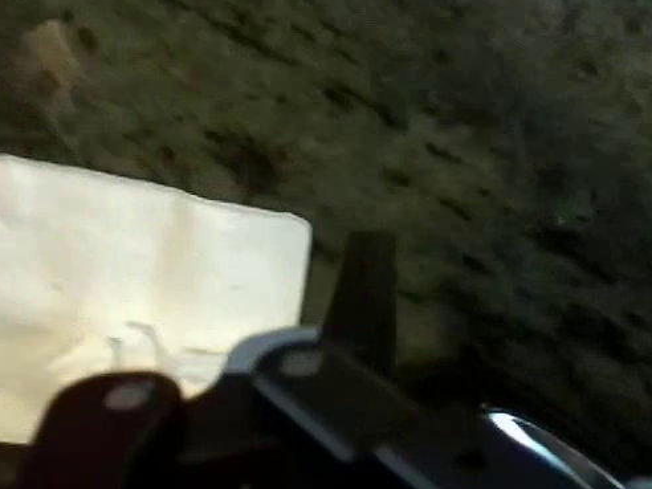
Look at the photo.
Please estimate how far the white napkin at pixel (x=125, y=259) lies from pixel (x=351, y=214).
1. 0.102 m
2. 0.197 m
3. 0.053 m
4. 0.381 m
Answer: 1
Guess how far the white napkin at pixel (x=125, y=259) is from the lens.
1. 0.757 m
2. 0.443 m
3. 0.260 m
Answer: 2
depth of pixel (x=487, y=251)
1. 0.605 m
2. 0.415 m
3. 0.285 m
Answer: 2
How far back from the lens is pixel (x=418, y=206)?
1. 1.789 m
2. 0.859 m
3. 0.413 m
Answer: 3
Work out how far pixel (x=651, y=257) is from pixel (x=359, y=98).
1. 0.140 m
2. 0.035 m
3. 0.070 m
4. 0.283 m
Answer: 1
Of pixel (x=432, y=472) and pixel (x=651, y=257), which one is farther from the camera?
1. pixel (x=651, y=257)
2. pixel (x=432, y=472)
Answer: 1
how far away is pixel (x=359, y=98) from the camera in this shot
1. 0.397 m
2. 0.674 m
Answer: 1
